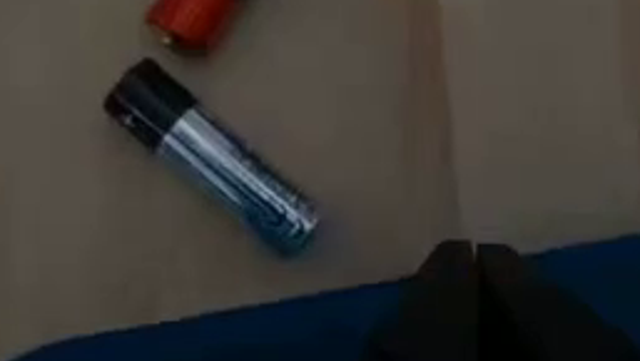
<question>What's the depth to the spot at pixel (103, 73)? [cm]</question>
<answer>17 cm.</answer>
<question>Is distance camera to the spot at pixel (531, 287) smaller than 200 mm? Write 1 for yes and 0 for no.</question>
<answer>1</answer>
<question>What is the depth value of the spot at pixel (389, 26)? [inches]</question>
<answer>7 in.</answer>
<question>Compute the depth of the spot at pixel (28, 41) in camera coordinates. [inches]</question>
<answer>7 in.</answer>
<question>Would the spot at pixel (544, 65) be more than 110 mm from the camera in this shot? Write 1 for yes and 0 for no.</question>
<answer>1</answer>
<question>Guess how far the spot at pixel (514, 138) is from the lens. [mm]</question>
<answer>175 mm.</answer>
